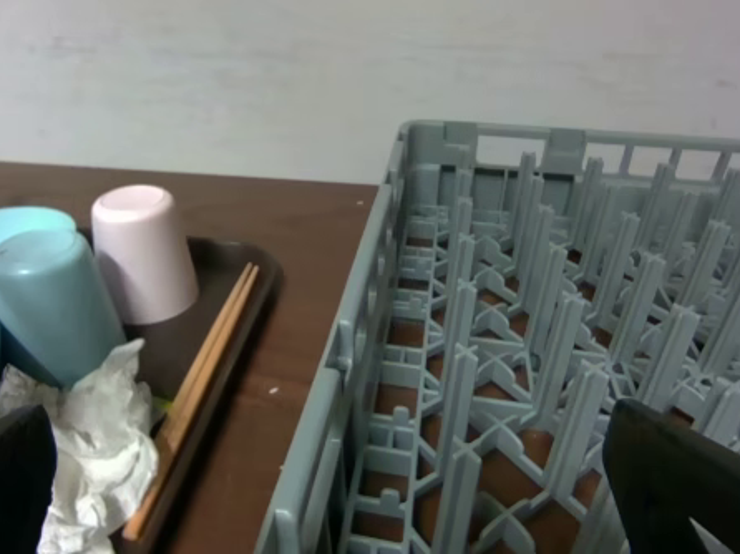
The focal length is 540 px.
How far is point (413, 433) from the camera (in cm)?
28.0
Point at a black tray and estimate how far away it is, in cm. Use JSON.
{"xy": [173, 337], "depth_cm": 37.6}
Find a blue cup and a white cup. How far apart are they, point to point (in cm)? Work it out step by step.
Blue cup: pixel (50, 299), depth ≈ 30.5 cm
White cup: pixel (140, 238), depth ≈ 35.7 cm
Offset across the image ≈ 4.9 cm
Depth offset = 35.7 - 30.5 = 5.2 cm
Total distance = sqrt(offset across the image^2 + depth offset^2) = sqrt(4.9^2 + 5.2^2) = 7.1 cm
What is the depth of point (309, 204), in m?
0.576
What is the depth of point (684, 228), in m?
0.421
